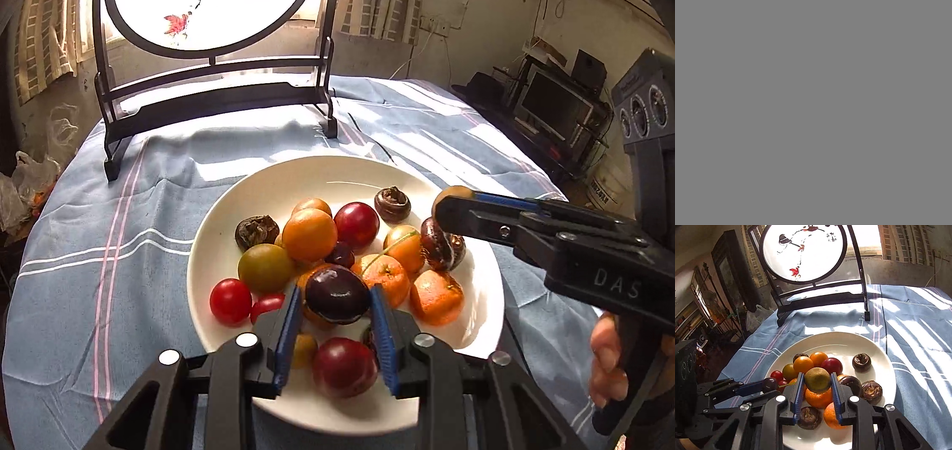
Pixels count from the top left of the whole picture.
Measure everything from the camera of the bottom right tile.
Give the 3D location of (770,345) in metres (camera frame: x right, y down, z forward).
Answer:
(-0.148, 0.025, 0.399)

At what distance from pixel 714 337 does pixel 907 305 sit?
416.8 centimetres

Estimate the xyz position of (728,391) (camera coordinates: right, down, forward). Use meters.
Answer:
(-0.129, 0.077, 0.133)

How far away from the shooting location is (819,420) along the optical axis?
0.518 feet

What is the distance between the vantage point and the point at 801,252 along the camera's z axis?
1.093 feet

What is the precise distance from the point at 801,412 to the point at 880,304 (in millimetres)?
420

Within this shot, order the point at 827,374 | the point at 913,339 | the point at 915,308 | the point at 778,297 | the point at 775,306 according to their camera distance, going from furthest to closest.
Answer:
the point at 775,306
the point at 778,297
the point at 915,308
the point at 913,339
the point at 827,374

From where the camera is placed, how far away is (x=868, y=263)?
0.798 metres

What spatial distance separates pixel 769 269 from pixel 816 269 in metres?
0.176

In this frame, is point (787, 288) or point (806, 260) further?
point (787, 288)

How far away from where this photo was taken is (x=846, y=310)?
0.424 metres

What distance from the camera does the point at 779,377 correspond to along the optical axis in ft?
0.771

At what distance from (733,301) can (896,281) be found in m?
2.033

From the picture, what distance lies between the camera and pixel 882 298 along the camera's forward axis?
0.409m

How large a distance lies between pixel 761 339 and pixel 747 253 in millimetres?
1041

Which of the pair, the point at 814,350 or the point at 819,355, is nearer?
the point at 819,355

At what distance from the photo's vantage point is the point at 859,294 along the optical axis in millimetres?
377

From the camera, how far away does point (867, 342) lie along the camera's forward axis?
9.13 inches

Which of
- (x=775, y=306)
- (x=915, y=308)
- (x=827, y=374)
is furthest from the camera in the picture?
(x=775, y=306)

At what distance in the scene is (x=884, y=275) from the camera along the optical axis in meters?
0.793

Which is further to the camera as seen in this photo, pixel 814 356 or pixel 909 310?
pixel 909 310

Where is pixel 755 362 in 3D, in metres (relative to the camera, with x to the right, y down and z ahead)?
(-0.191, 0.077, 0.356)

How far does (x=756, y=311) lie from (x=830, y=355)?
1.203 metres
